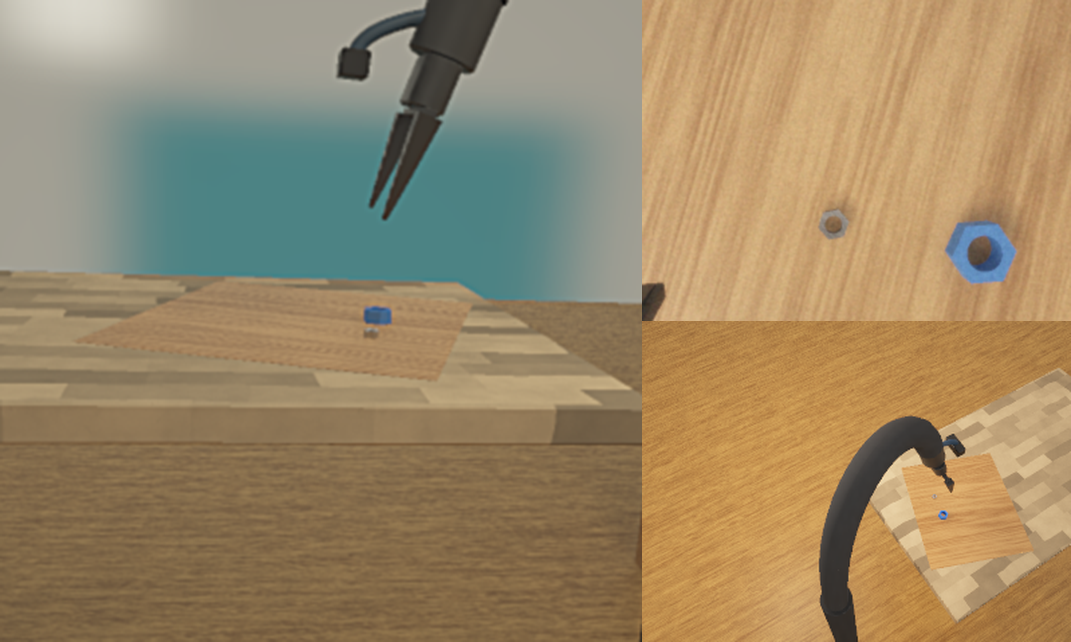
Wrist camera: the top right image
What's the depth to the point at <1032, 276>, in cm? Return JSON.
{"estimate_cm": 23.7}

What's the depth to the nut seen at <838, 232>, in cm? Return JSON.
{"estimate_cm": 22.1}

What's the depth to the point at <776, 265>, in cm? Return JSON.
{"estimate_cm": 22.6}

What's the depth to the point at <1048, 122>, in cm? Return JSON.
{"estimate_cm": 23.7}

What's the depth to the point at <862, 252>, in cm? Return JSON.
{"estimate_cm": 22.9}

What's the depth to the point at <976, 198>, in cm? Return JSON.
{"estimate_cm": 23.4}

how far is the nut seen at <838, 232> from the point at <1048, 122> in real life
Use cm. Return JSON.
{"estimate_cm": 11.8}

